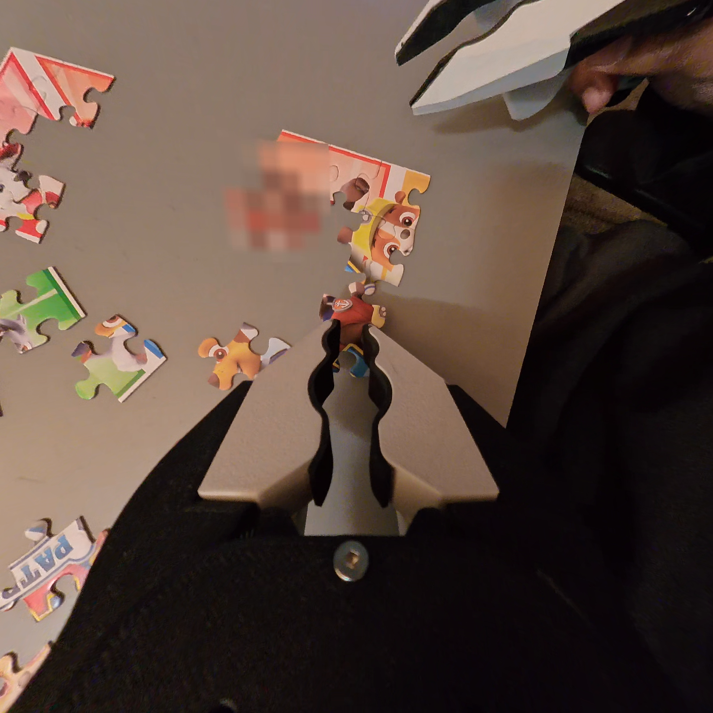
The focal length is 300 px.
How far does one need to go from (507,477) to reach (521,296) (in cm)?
14.7

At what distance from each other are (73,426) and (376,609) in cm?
19.3

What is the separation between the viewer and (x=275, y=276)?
177 mm

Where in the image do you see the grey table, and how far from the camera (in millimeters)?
(193,77), 191 millimeters

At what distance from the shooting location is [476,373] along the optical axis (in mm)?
175

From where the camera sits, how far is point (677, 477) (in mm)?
137

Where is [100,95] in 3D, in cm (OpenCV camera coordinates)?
(-16.0, -16.4, 18.8)

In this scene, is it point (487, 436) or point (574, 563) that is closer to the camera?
point (574, 563)

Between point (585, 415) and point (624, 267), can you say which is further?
point (624, 267)

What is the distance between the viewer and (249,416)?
8.3cm

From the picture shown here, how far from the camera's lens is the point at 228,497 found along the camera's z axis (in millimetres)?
64

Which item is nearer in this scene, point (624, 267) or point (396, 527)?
point (396, 527)

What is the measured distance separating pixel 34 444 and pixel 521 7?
0.991ft

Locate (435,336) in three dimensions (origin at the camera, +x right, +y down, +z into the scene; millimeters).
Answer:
(46, -12, 176)

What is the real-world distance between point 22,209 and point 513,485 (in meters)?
0.28

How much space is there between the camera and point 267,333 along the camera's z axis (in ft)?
0.56

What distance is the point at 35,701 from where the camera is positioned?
4.0cm

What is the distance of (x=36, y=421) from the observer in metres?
0.16
